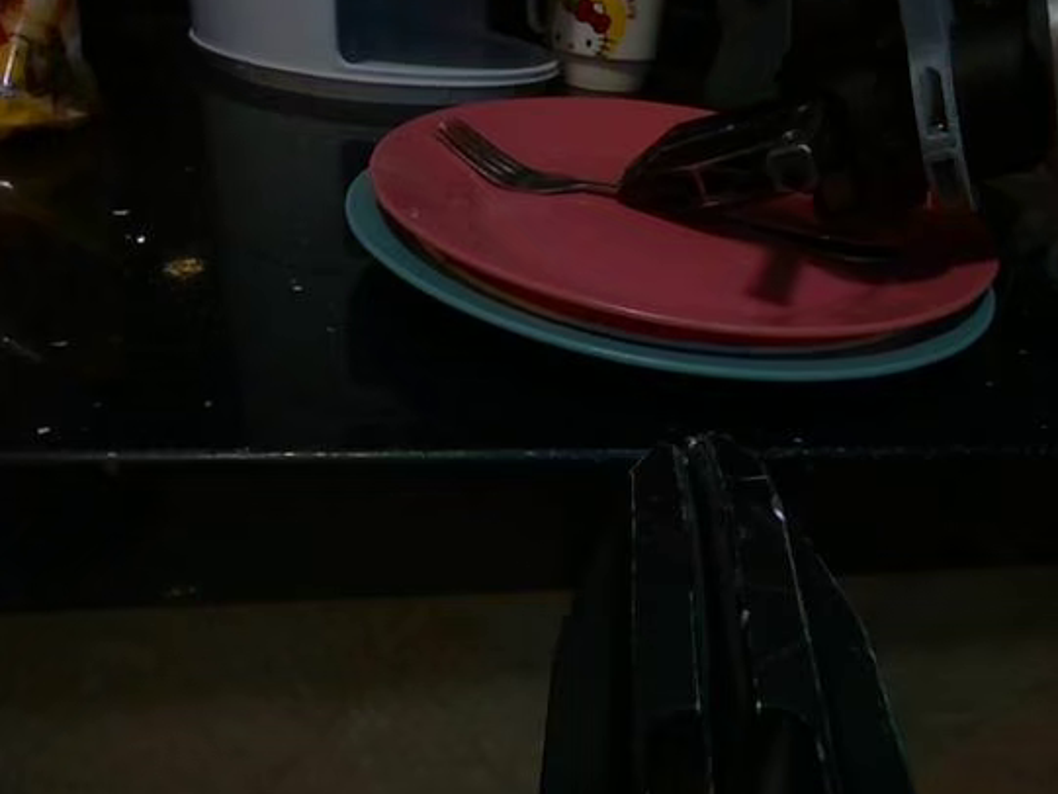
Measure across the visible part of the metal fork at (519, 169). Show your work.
Actual size ≈ 5.9 cm
Edges: (437, 134), (575, 193)
Apparent size = √((575 - 437)² + (193 - 134)²) = 150 px
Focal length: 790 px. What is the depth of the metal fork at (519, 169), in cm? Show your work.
Distance = focal length · actual size / apparent size = 790 · 5.9 / 150 = 31.1 cm
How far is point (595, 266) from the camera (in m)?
0.252
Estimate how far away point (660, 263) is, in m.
0.262
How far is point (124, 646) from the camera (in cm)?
21.5
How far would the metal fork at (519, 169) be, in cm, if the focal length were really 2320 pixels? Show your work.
Distance = focal length · actual size / apparent size = 2320 · 5.9 / 150 = 91.3 cm
